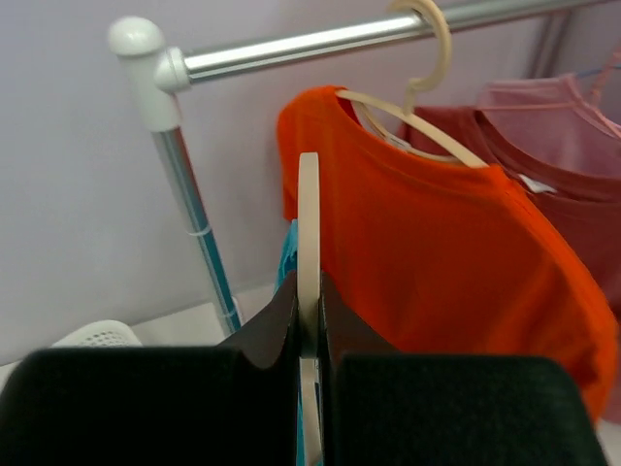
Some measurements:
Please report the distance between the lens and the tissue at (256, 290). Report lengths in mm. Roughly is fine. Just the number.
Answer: No tissue in this image
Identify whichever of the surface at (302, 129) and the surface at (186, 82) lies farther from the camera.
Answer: surface at (302, 129)
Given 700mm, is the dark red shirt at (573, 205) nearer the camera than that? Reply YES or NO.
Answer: YES
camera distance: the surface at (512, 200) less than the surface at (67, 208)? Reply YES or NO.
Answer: YES
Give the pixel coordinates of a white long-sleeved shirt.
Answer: Not in this picture
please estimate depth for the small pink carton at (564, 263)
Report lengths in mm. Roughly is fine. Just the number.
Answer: Not in frame
